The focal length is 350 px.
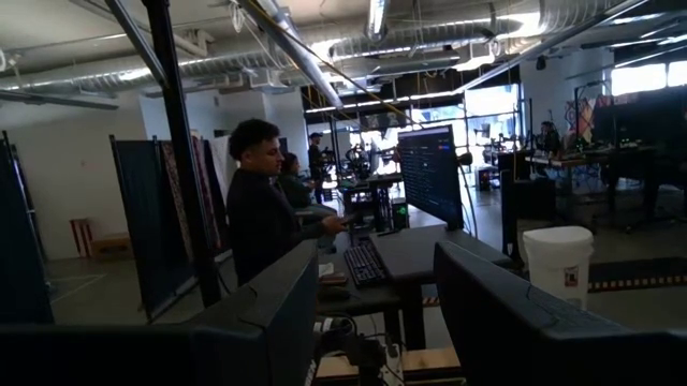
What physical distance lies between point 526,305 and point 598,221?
5.235 m

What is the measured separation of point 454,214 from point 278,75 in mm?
4813

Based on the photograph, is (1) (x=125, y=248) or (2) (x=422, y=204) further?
(1) (x=125, y=248)

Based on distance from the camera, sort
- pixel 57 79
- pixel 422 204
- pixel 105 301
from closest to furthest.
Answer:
pixel 422 204
pixel 105 301
pixel 57 79

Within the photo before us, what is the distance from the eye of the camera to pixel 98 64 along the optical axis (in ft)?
14.471

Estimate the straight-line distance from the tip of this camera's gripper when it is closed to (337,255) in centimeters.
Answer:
170.2

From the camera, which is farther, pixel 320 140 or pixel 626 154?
pixel 320 140

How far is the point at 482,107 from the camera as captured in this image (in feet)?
18.178

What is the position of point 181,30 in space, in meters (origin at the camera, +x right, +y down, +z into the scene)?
(-1.934, -1.941, 4.067)

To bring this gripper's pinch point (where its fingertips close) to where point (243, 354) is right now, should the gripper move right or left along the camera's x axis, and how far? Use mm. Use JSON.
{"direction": "left", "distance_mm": 25}

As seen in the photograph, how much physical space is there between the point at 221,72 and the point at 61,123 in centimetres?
231.7

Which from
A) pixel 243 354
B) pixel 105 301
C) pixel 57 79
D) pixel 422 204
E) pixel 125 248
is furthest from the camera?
pixel 125 248

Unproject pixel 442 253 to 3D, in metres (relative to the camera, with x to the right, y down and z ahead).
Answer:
(0.027, 0.016, 0.099)

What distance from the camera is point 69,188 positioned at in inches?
192.21

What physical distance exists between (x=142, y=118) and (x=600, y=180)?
627.4cm

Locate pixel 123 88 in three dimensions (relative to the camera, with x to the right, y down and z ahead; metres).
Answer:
(-3.008, -1.453, 4.678)

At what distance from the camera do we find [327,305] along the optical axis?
126.5 cm

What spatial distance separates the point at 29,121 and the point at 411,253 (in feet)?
18.940

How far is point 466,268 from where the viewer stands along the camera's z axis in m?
0.085

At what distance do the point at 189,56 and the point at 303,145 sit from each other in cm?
202.8

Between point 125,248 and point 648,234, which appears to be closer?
point 648,234

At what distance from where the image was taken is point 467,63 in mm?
5488

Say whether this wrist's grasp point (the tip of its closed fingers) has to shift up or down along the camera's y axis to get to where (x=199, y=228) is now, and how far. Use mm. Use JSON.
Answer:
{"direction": "down", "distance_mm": 58}

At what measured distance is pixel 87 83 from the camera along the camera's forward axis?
4.486 meters

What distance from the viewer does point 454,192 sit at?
120.4 cm

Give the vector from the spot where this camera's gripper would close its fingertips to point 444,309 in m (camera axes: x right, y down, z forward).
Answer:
(0.017, 0.013, -0.012)

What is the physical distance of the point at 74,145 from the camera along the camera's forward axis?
15.818 feet
